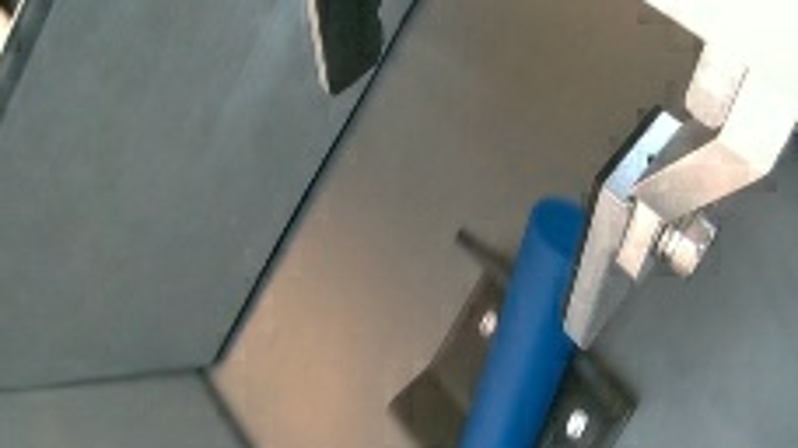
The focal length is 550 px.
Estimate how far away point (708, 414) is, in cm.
32.4
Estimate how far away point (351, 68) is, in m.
0.15
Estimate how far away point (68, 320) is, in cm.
44.1
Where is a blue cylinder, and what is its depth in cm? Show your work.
Location: (530, 355)
Edge pixels: (496, 347), (563, 367)
Apparent size = √((563 − 496)² + (367 − 347)²) = 70 px
Actual size ≈ 3.5 cm
Distance = focal length × actual size / apparent size = 550 × 3.5 / 70 = 27.5 cm
